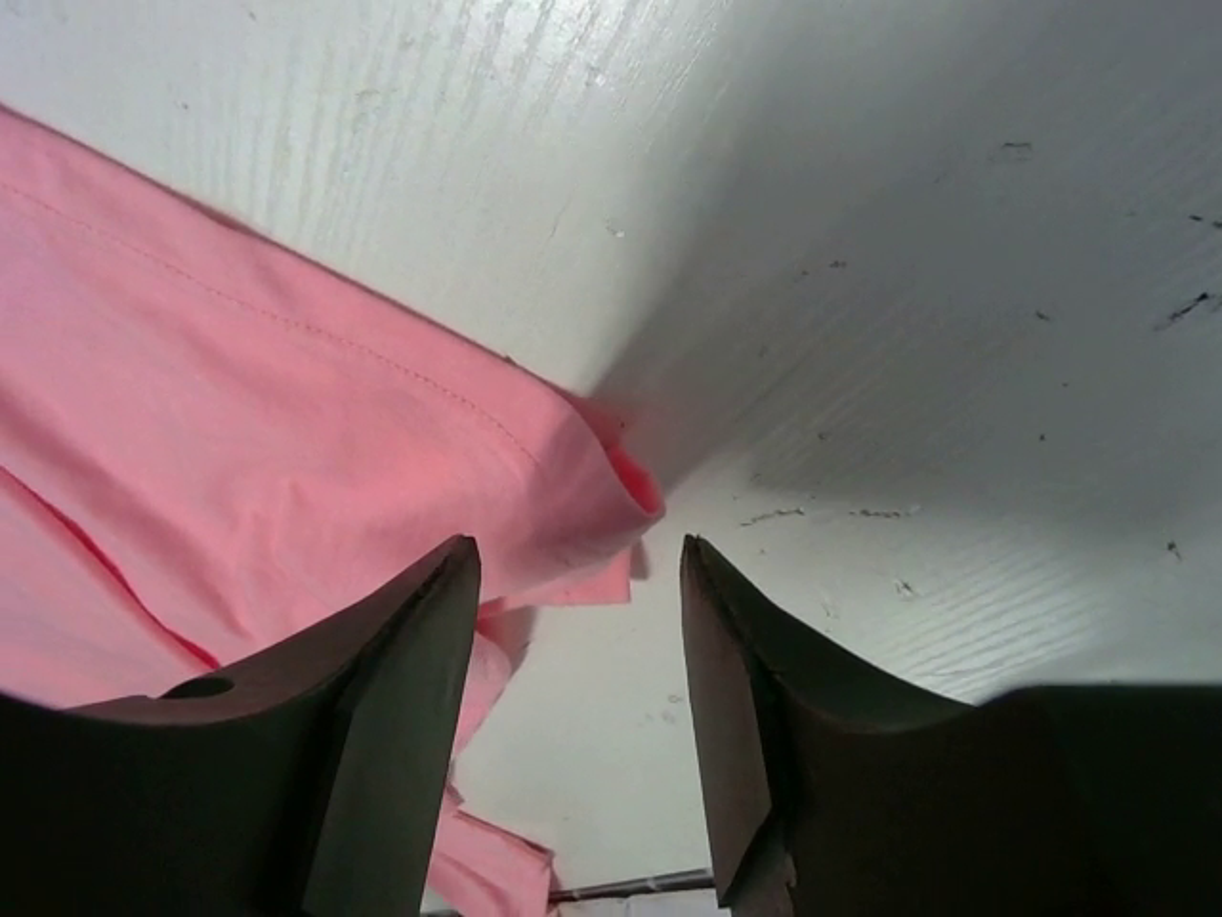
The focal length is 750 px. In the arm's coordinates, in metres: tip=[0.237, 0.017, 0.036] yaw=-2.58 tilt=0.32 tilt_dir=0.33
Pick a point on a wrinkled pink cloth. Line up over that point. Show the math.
Wrinkled pink cloth: pixel (243, 438)
Where the gripper would land: (612, 479)
Offset right in the image ≈ -0.105 m
Offset up in the image ≈ -0.020 m (as if seen from straight overhead; perspective puts the point's pixel above the landing spot)
Image right, in the arm's axes = (cos(yaw), sin(yaw)) = (cos(-2.58), sin(-2.58)) = (-0.846, -0.533)
Image up, in the arm's axes = (-sin(yaw), cos(yaw)) = (0.533, -0.846)
Move = offset right · image right + offset up · image up = -0.105 · (-0.846, -0.533) + (-0.020) · (0.533, -0.846) = (0.078, 0.073) m
Goal = tip + move = (0.237, 0.017) + (0.078, 0.073) = (0.315, 0.090) m
Length of the move = √(0.078² + 0.073²) = 0.107 m
Lined up before moving (within 0.02 m)? 0.107 ≥ 0.02, so no
